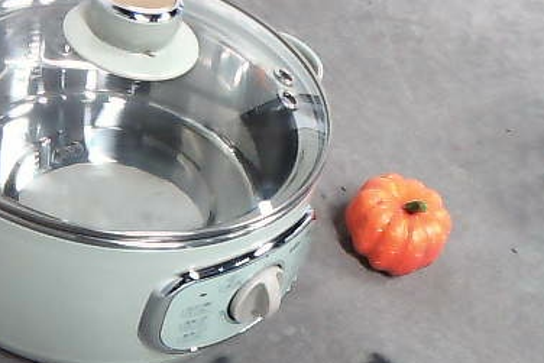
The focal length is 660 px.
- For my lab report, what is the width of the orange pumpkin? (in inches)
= 3.2
